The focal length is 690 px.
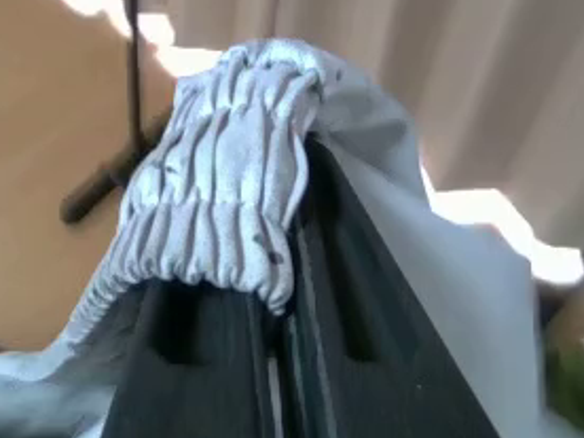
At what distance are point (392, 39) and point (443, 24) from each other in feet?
0.314

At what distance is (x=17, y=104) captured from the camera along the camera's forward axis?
131.6cm

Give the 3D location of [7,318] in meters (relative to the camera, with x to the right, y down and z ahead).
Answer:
(-0.450, 0.159, 1.060)

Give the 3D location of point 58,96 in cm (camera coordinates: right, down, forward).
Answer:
(-46.8, -24.6, 133.4)

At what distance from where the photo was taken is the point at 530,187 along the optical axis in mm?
1217

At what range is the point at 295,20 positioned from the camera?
120.8 centimetres

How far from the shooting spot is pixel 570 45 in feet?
3.285

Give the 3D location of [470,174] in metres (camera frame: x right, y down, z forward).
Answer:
(0.312, -0.080, 1.262)

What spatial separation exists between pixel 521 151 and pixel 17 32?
1.048 metres

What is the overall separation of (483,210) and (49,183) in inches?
30.77

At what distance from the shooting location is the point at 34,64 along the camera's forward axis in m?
1.383

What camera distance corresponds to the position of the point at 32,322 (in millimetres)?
1057

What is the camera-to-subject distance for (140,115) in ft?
4.239

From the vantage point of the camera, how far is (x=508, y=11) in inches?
40.05

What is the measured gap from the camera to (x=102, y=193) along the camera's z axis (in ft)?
3.929

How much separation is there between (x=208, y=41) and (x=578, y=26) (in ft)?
2.188
